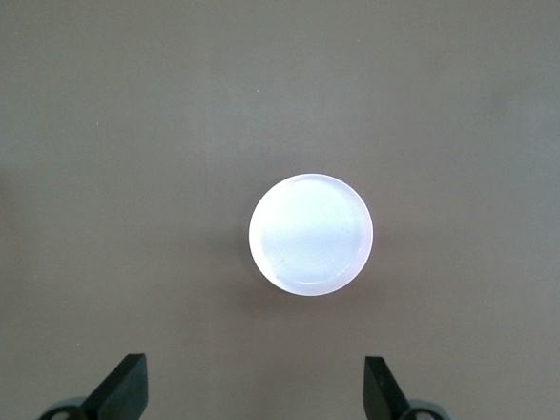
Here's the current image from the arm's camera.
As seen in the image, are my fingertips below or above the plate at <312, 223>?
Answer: The fingertips appear below the plate at <312, 223> in the image.
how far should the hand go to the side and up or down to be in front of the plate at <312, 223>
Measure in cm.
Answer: Aiming the tool tip at the plate at <312, 223> without moving forward requires 6 centimetres right and 2 centimetres up.
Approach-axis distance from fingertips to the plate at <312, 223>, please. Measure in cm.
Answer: The forward distance from the fingertips along the gripper's pointing direction to the plate at <312, 223> is 41 centimetres.
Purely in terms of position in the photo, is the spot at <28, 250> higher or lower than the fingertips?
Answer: In the photo, the spot at <28, 250> appears higher than the fingertips.
